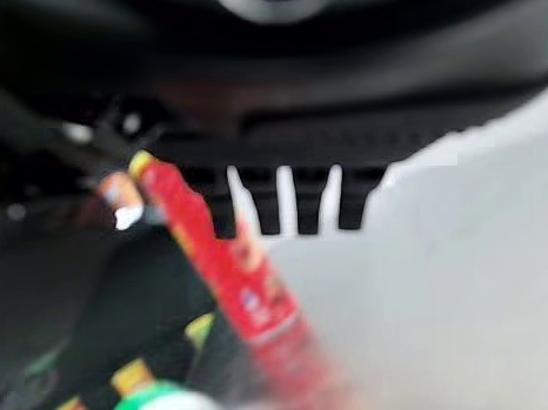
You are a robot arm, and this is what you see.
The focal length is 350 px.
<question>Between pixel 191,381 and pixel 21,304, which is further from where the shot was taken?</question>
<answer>pixel 191,381</answer>
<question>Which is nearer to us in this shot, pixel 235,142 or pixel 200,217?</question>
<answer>pixel 235,142</answer>
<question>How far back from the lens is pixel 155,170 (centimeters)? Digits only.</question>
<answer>33.1</answer>
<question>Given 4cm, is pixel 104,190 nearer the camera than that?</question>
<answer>Nope.</answer>
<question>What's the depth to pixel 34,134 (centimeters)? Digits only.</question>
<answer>7.4</answer>
